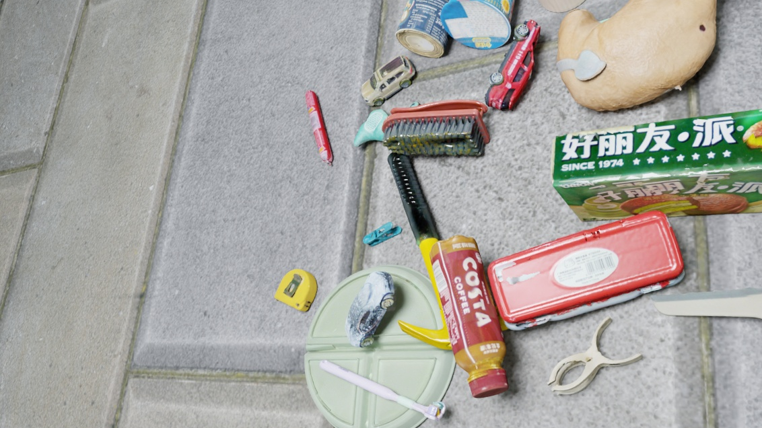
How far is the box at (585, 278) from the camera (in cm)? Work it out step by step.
Edge pixels: (494, 299), (678, 243)
Real size parallel to the image plane ≈ 21.0 cm
Apparent size = sqrt((678 - 494)^2 + (299 - 243)^2) = 192 px
Focal length ≈ 620 px
Depth = focal length * real size / apparent size = 620 * 21.0 / 192 = 67.8 cm
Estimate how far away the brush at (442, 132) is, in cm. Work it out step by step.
Edge pixels: (382, 129), (487, 130)
Real size parallel to the image plane ≈ 14.1 cm
Apparent size = sqrt((487 - 382)^2 + (130 - 129)^2) = 105 px
Depth = focal length * real size / apparent size = 620 * 14.1 / 105 = 83.3 cm
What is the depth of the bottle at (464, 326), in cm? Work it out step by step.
Edge pixels: (450, 237), (490, 396)
Real size parallel to the image plane ≈ 18.0 cm
Apparent size = sqrt((490 - 450)^2 + (396 - 237)^2) = 164 px
Depth = focal length * real size / apparent size = 620 * 18.0 / 164 = 68.0 cm
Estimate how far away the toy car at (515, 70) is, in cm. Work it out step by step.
Edge pixels: (537, 23), (494, 107)
Real size parallel to the image plane ≈ 12.3 cm
Apparent size = sqrt((537 - 494)^2 + (107 - 23)^2) = 94 px
Depth = focal length * real size / apparent size = 620 * 12.3 / 94 = 81.1 cm
